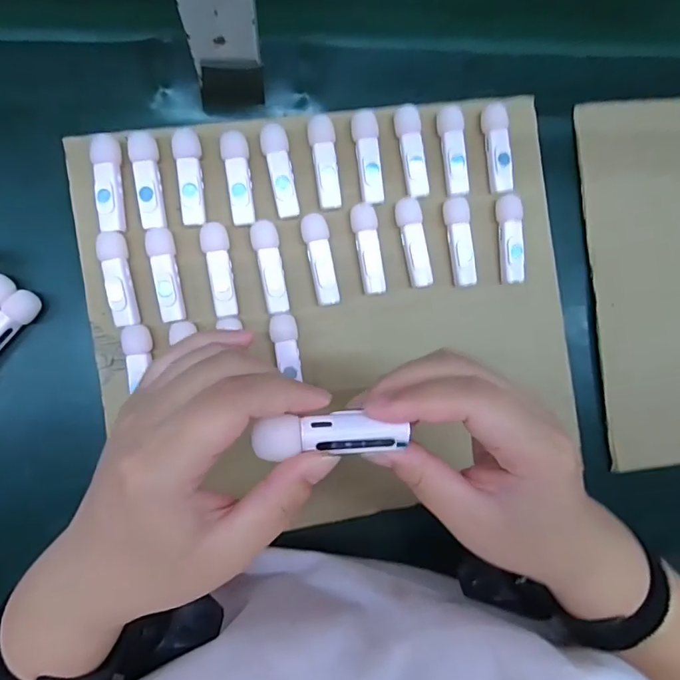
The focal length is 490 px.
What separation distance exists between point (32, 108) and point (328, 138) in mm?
206

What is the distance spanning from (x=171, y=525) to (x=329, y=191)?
25.3 centimetres

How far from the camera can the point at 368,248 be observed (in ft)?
1.15

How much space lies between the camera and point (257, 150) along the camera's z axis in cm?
34.8

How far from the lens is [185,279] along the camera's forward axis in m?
0.34

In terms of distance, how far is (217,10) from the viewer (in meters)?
0.26

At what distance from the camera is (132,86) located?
34.1 centimetres

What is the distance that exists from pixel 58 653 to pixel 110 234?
0.24m

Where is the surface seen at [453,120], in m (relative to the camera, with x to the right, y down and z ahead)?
(0.083, -0.161, 0.356)

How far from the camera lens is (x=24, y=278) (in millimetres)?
337

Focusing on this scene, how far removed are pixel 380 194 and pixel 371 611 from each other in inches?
10.56

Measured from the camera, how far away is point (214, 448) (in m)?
0.17

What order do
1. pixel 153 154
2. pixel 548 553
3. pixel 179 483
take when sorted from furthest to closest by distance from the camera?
pixel 153 154 → pixel 548 553 → pixel 179 483

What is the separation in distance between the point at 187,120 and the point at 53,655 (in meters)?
0.33

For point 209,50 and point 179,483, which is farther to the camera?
point 209,50

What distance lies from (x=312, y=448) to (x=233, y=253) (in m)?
0.19

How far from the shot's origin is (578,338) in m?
0.38

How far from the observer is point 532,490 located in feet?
0.64

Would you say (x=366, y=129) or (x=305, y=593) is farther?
(x=366, y=129)

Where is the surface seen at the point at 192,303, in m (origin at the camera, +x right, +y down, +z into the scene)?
(-0.105, -0.026, 0.345)

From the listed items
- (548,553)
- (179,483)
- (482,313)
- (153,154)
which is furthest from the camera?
(482,313)

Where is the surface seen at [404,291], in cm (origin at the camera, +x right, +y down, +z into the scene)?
(4.8, -3.6, 36.0)

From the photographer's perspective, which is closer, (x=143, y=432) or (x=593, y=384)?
(x=143, y=432)
